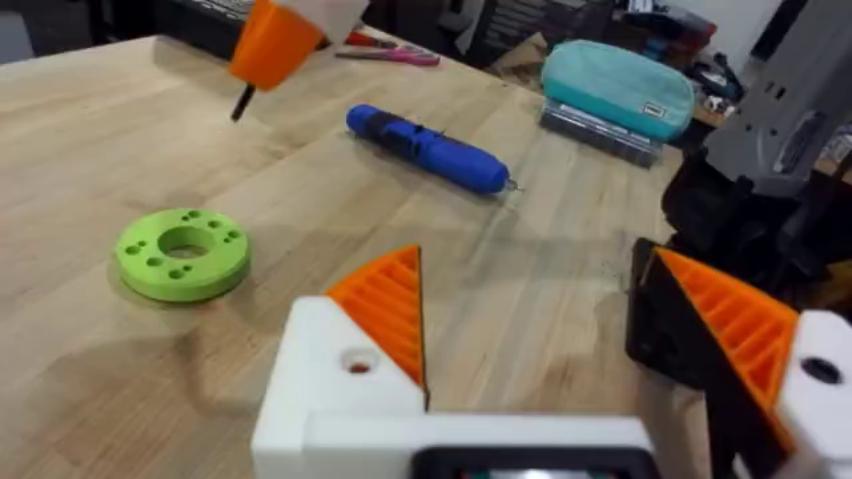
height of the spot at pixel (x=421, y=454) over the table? 0.214 m
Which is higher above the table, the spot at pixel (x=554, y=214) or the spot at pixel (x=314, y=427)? The spot at pixel (x=314, y=427)
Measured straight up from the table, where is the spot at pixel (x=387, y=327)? 0.202 m
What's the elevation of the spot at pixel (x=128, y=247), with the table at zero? 0.019 m
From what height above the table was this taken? 0.275 m
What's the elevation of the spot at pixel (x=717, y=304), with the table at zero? 0.215 m
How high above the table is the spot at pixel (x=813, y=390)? 0.224 m
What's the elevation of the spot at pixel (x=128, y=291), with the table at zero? 0.000 m
